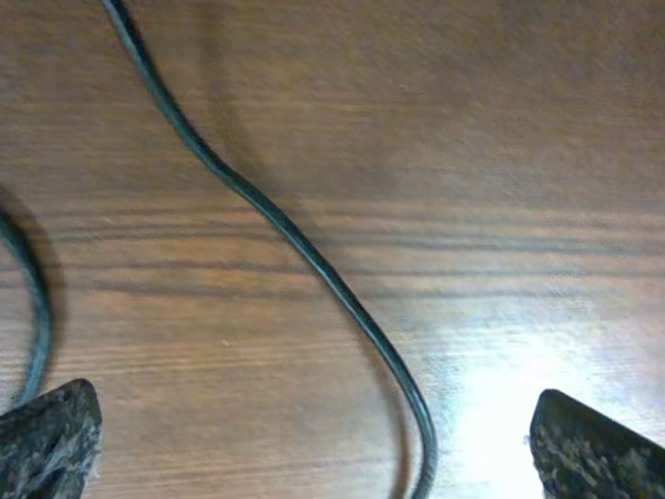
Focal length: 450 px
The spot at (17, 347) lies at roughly 15 centimetres from the camera.
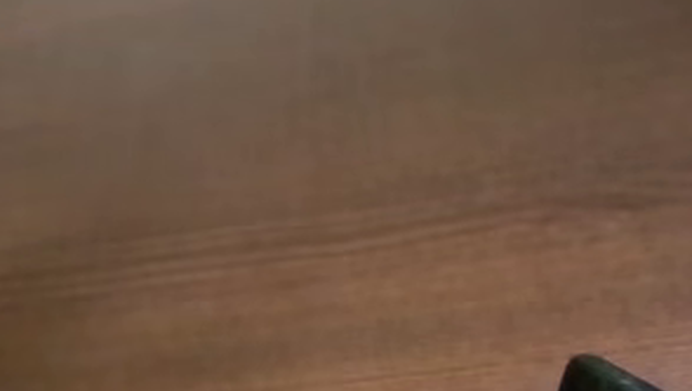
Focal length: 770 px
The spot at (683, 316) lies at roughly 38 centimetres from the camera.
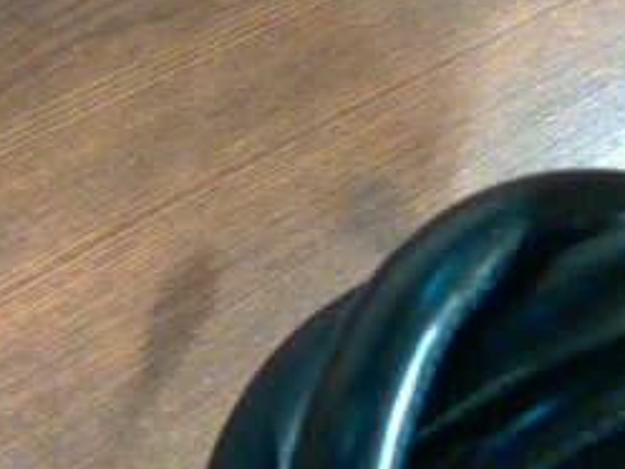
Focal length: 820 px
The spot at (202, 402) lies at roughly 31 centimetres from the camera.
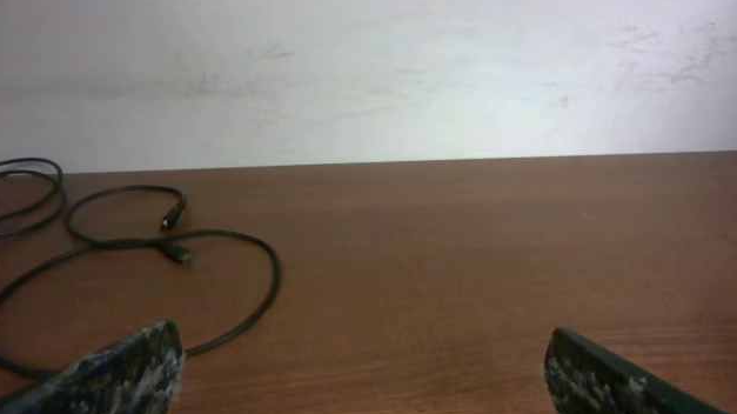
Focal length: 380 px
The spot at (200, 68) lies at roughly 54 centimetres from the camera.
